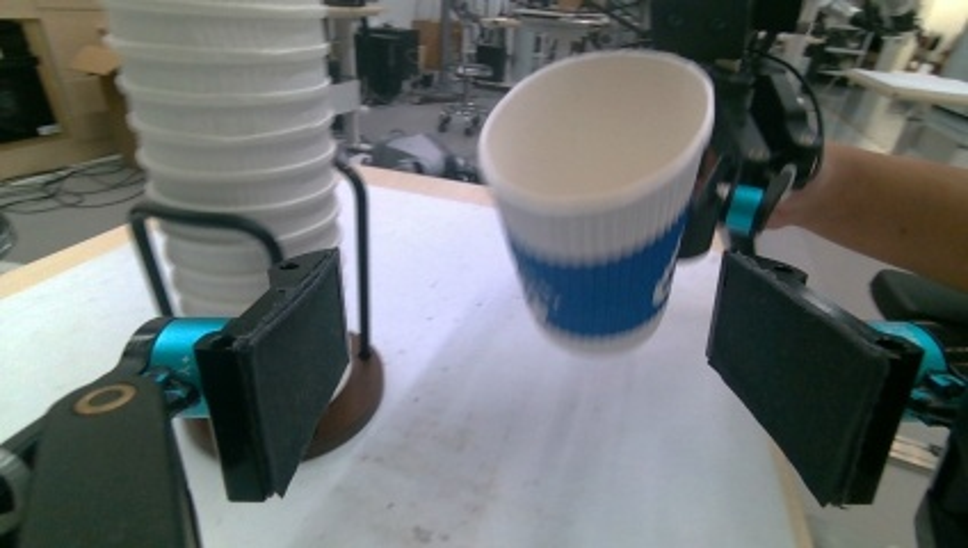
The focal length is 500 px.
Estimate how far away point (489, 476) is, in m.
0.248
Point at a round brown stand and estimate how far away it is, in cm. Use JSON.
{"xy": [350, 409], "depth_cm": 26.4}
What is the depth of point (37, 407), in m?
0.263
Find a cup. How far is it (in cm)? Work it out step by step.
Pixel: (597, 131)
Edge pixels: (545, 328), (616, 54)
Size in pixels = sqrt((616 - 545)^2 + (328 - 54)^2) = 283 px
True size ≈ 9.7 cm
Distance from the camera = focal length * true size / size in pixels = 500 * 9.7 / 283 = 17.1 cm
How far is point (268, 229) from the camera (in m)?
0.201
